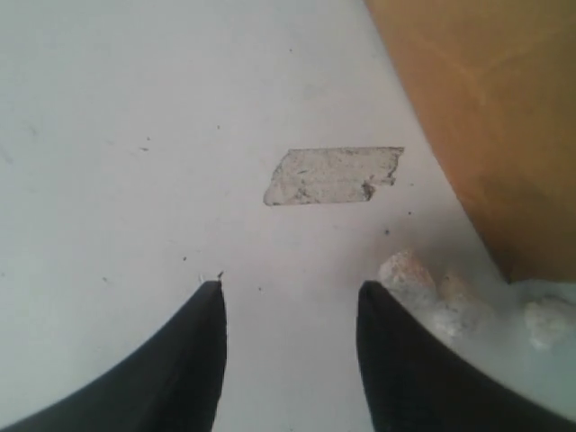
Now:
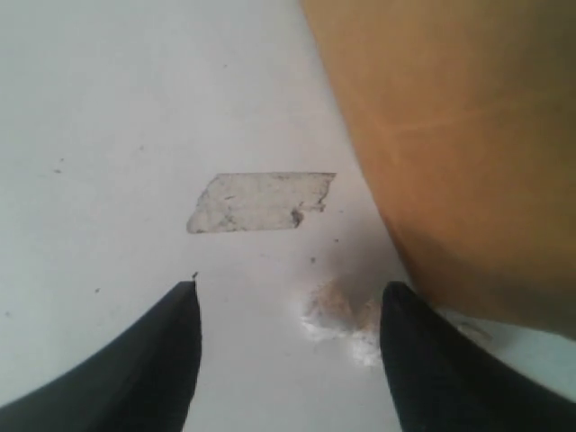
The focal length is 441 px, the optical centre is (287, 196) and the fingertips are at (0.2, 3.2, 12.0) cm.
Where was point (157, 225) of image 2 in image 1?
[236, 198]
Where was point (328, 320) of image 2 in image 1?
[410, 287]
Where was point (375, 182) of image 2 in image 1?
[447, 152]
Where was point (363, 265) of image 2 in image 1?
[438, 236]
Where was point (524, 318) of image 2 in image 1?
out of view
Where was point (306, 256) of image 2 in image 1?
[380, 227]
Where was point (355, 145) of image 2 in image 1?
[421, 120]
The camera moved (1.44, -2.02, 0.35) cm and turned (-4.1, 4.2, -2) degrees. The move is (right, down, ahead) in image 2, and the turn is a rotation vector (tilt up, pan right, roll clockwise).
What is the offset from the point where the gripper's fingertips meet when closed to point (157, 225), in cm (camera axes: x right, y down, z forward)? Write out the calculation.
Match in image 1: (236, 198)
Lens distortion: small
Without the rotation = (236, 198) rotated by (4.1, -4.2, 2) degrees = (203, 164)
Shift in y = 164 - 225 = -61 px
Pixels from centre = 164 - 196 = -32 px
Depth = (focal length * move down - pixels from centre * move ahead) / shift = (441 * (-2.02) - (-32) * 0.35) / (-61) = (-890.82 - (-11.2)) / (-61) = -879.62 / (-61) = 14.4 cm
Right of the camera = (x - centre x) * depth / focal length = (157 - 287) * 14.4 / 441 = -4.2 cm
Down from the camera = (y - centre y) * depth / focal length = (225 - 196) * 14.4 / 441 = 0.9 cm
From the fingertips = (right, down, depth) - fingertips = (-4.2, 0.9, 14.4) - (0.2, 3.2, 12.0) = (-4.4, -2.3, 2.4) cm
Between the fingers? no
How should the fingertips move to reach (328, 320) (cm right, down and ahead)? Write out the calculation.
Match in image 1: (410, 287)
Lens distortion: small
Without the rotation = (410, 287) rotated by (4.1, -4.2, 2) degrees = (372, 257)
Shift in y = 257 - 320 = -63 px
Pixels from centre = 257 - 196 = 61 px
Depth = (focal length * move down - pixels from centre * move ahead) / shift = (441 * (-2.02) - 61 * 0.35) / (-63) = (-890.82 - 21.35) / (-63) = -912.17 / (-63) = 14.5 cm
Right of the camera = (x - centre x) * depth / focal length = (328 - 287) * 14.5 / 441 = 1.3 cm
Down from the camera = (y - centre y) * depth / focal length = (320 - 196) * 14.5 / 441 = 4.1 cm
From the fingertips = (right, down, depth) - fingertips = (1.3, 4.1, 14.5) - (0.2, 3.2, 12.0) = (1.1, 0.9, 2.5) cm
Between the fingers? no
